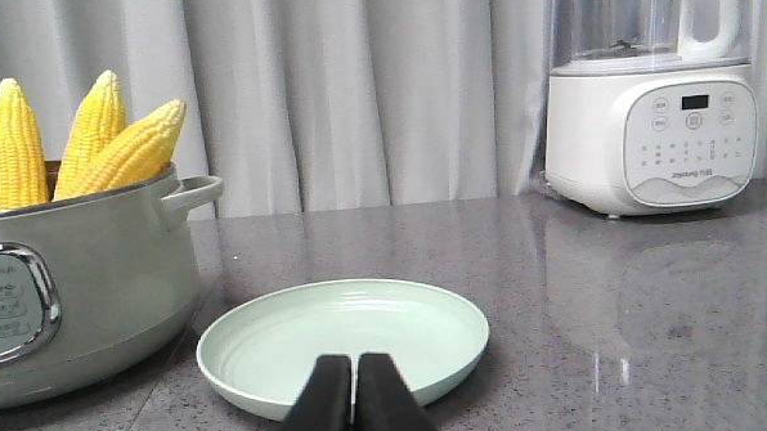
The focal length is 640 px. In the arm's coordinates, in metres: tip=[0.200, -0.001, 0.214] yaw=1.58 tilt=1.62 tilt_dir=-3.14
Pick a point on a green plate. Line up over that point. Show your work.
Green plate: at (345, 333)
Going straight down, the gripper lands: below the image
Offset right in the image ~ -0.009 m
Offset up in the image ~ 0.329 m
Image right, in the arm's axes = (cos(yaw), sin(yaw)) = (cos(1.58), sin(1.58)) = (-0.009, 1.000)
Image up, in the arm's axes = (-sin(yaw), cos(yaw)) = (-1.000, -0.009)
Move = offset right * image right + offset up * image up = -0.009 * (-0.009, 1.000) + 0.329 * (-1.000, -0.009) = (-0.329, -0.012) m
Target = tip + move = (0.200, -0.001) + (-0.329, -0.012) = (-0.129, -0.013) m
Length of the move = sqrt((-0.329)**2 + (-0.012)**2) = 0.329 m
Lined up already (within 0.02 m)? 0.329 >= 0.02, so no
